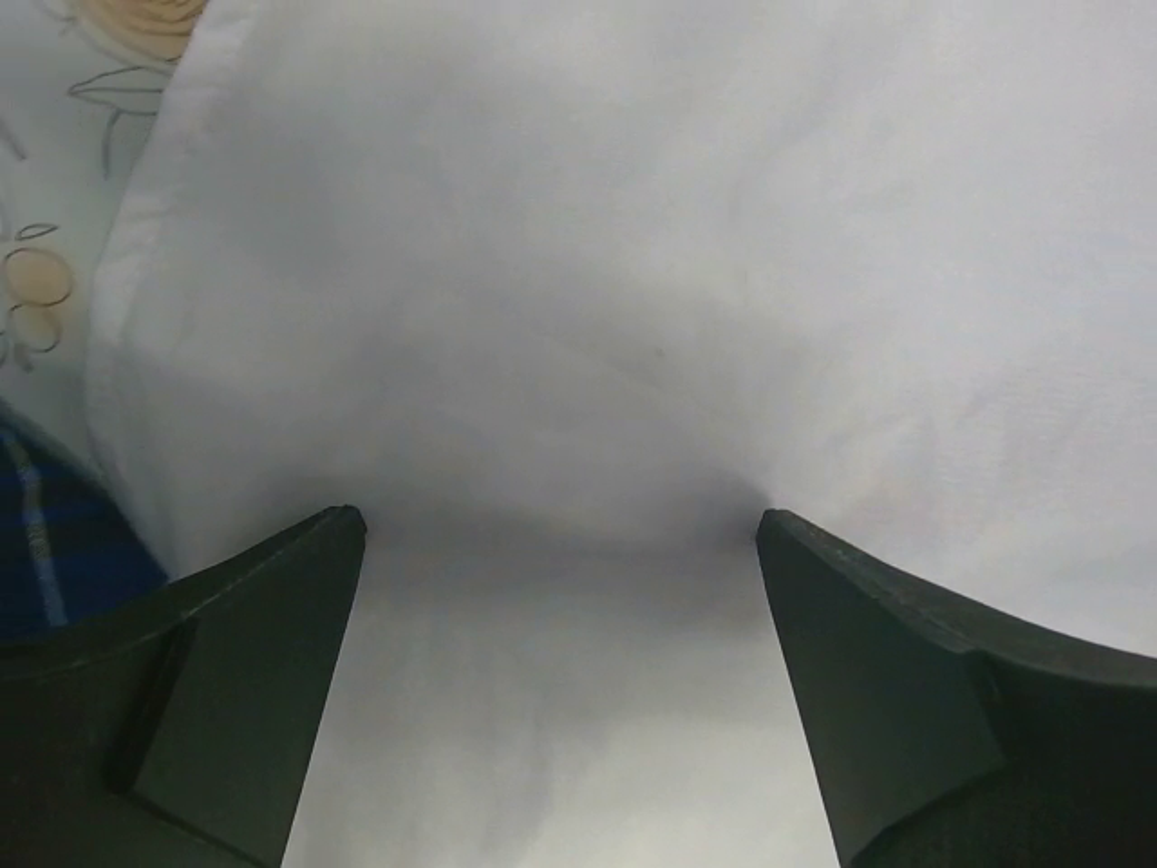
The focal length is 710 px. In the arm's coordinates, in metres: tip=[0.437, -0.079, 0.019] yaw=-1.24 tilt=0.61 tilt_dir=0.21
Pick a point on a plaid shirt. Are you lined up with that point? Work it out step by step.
Plaid shirt: pixel (75, 561)
Going straight down, the gripper lands at: (556, 521)
Gap right in the picture ≈ -0.095 m
Gap up in the picture ≈ -0.001 m
Picture right, in the arm's axes = (cos(yaw), sin(yaw)) = (cos(-1.24), sin(-1.24)) = (0.325, -0.946)
Picture up, in the arm's axes = (-sin(yaw), cos(yaw)) = (0.946, 0.325)
Move = gap right · picture right + gap up · picture up = -0.095 · (0.325, -0.946) + (-0.001) · (0.946, 0.325) = (-0.032, 0.090) m
New position = tip + move = (0.437, -0.079) + (-0.032, 0.090) = (0.405, 0.011) m
Length of the move = √((-0.032)² + 0.090²) = 0.096 m
Lined up (within 0.02 m)? 0.096 ≥ 0.02, so no
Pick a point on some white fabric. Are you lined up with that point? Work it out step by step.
White fabric: pixel (561, 284)
Going straight down, the gripper lands at: (556, 521)
Gap right in the picture ≈ 0.000 m
Gap up in the picture ≈ 0.050 m
Picture right, in the arm's axes = (cos(yaw), sin(yaw)) = (cos(-1.24), sin(-1.24)) = (0.325, -0.946)
Picture up, in the arm's axes = (-sin(yaw), cos(yaw)) = (0.946, 0.325)
Move = gap right · picture right + gap up · picture up = 0.000 · (0.325, -0.946) + 0.050 · (0.946, 0.325) = (0.047, 0.016) m
New position = tip + move = (0.437, -0.079) + (0.047, 0.016) = (0.484, -0.063) m
Length of the move = √(0.047² + 0.016²) = 0.050 m
Lined up (within 0.02 m)? 0.050 ≥ 0.02, so no
